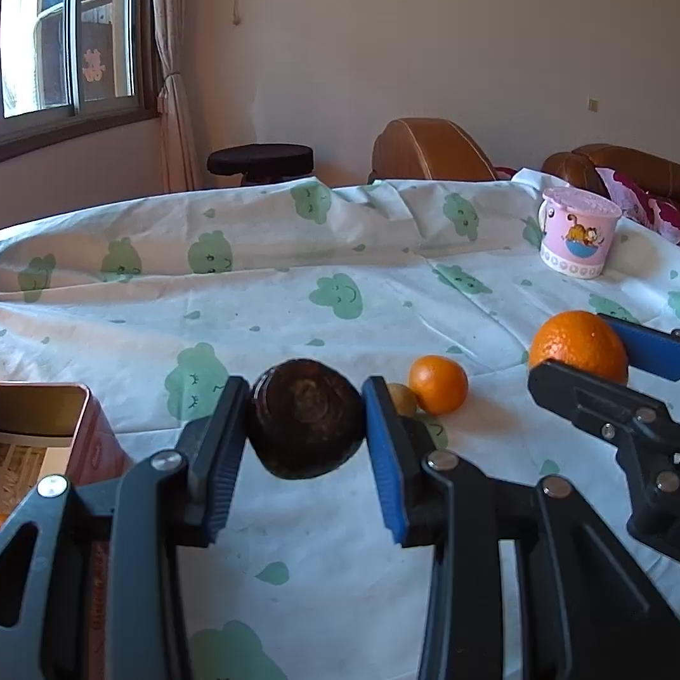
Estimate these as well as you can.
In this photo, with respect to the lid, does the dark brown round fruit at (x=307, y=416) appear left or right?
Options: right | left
left

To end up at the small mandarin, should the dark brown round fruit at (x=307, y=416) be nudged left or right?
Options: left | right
right

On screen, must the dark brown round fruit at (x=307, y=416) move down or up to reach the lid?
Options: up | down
up

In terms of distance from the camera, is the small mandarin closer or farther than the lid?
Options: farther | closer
closer

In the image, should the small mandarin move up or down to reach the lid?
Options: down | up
up

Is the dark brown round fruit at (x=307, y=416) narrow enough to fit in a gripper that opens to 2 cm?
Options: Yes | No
No

